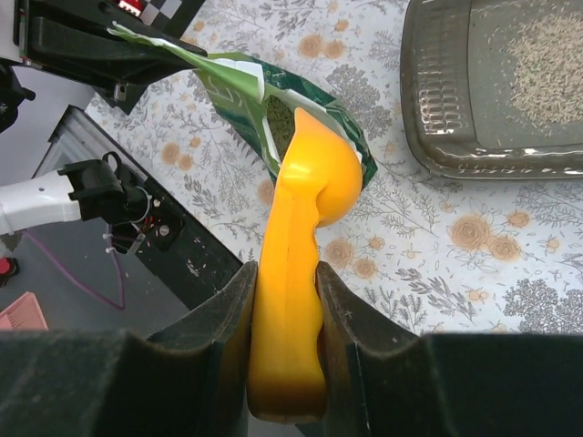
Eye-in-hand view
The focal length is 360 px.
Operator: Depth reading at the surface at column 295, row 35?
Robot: ~57 centimeters
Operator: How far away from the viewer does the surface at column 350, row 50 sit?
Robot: ~53 centimeters
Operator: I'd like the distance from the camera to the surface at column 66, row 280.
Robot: ~72 centimeters
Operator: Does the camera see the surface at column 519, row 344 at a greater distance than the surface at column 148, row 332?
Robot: Nope
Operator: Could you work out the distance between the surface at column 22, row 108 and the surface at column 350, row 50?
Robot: ~64 centimeters
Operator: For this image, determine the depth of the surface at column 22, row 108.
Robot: ~69 centimeters
